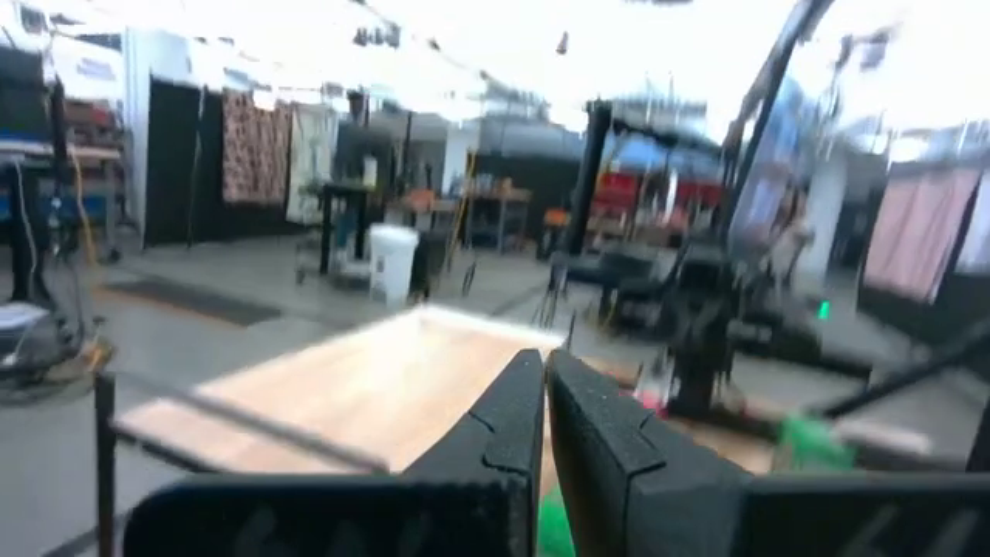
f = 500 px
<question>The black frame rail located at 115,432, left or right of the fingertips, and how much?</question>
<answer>Left: 25.5 cm</answer>
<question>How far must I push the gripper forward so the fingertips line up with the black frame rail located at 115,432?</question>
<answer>Roughly 16.6 cm</answer>
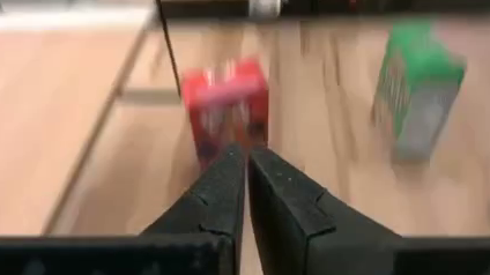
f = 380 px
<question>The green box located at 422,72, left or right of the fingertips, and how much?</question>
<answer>Right: 16.7 cm</answer>
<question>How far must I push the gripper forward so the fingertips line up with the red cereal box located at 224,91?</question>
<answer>Roughly 20.4 cm</answer>
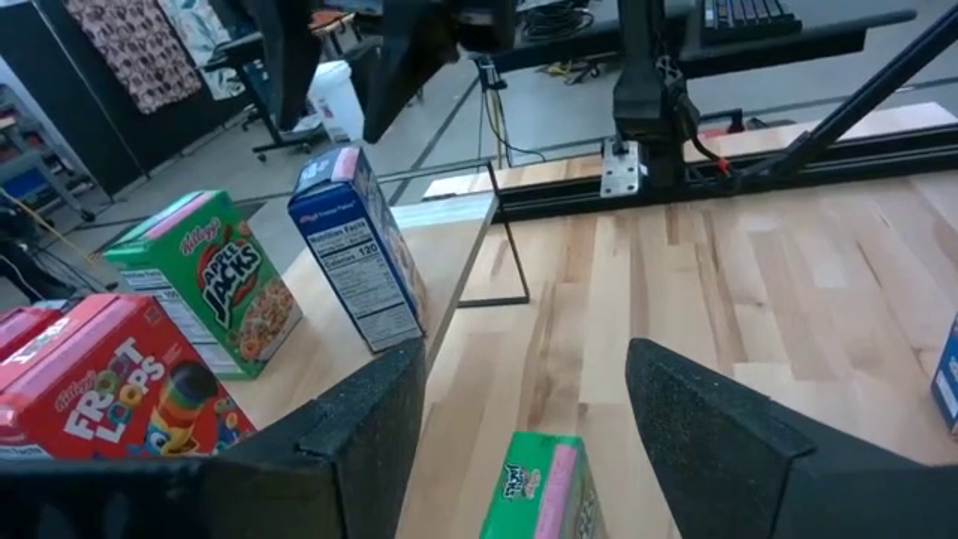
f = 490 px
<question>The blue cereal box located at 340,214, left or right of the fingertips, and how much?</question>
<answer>Left: 9.2 cm</answer>
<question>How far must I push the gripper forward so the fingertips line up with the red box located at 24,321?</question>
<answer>Roughly 11.9 cm</answer>
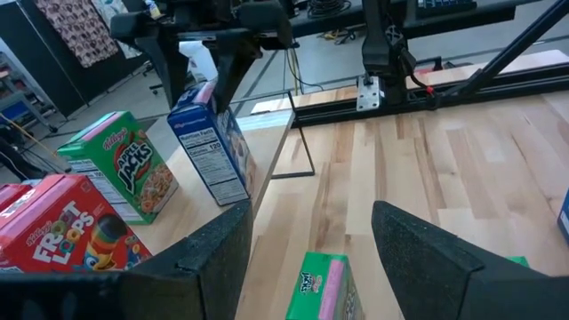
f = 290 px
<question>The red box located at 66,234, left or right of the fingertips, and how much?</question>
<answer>Left: 17.2 cm</answer>
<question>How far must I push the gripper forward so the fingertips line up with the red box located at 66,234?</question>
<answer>Roughly 8.1 cm</answer>
